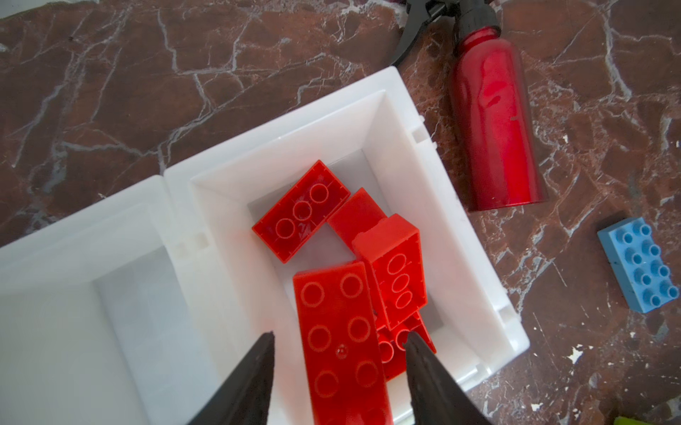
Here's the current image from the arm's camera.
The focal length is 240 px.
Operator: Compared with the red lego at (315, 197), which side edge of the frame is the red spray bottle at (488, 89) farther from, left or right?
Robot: left
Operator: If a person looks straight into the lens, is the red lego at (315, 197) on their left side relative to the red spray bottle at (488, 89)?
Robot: no
